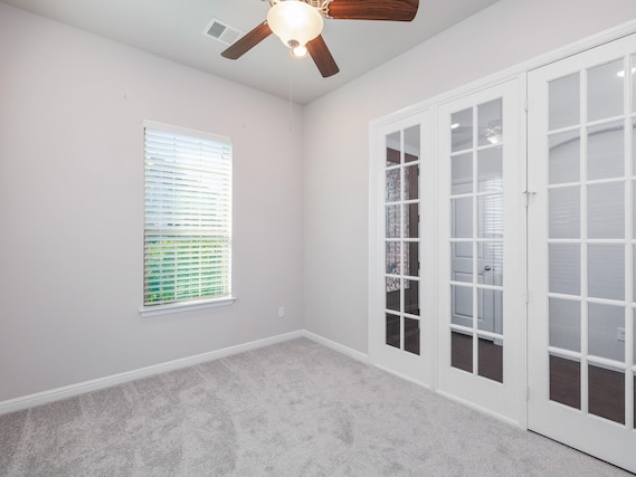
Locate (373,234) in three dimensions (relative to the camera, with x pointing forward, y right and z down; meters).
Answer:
(3.31, 0.57, -0.05)

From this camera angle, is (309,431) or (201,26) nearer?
(309,431)

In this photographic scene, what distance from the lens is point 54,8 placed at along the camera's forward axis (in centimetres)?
235

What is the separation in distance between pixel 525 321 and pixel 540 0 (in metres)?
2.18

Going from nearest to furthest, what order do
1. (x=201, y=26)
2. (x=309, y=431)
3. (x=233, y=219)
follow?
(x=309, y=431)
(x=201, y=26)
(x=233, y=219)

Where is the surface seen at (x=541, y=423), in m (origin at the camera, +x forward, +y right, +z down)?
(2.19, 1.49, 1.24)

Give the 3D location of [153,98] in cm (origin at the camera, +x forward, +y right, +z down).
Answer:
(300, -159, -135)

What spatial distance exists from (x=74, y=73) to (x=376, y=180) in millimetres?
2851

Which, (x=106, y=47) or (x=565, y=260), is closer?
(x=565, y=260)

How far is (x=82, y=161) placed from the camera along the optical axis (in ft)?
8.57

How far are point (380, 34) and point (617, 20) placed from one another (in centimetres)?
154

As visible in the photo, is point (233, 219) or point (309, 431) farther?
point (233, 219)

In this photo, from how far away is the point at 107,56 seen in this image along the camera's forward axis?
9.01 feet

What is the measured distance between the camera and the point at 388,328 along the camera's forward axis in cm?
320

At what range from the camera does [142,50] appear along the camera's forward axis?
9.61 ft

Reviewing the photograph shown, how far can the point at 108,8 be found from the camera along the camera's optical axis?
2.38 metres

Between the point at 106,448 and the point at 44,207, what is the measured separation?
186 cm

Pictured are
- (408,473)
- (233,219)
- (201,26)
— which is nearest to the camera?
(408,473)

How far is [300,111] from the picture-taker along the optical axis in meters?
4.19

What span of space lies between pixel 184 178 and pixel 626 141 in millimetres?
3399

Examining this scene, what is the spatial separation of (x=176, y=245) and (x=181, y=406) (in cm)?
148

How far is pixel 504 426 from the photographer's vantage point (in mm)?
2289

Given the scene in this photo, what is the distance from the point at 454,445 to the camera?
207 cm
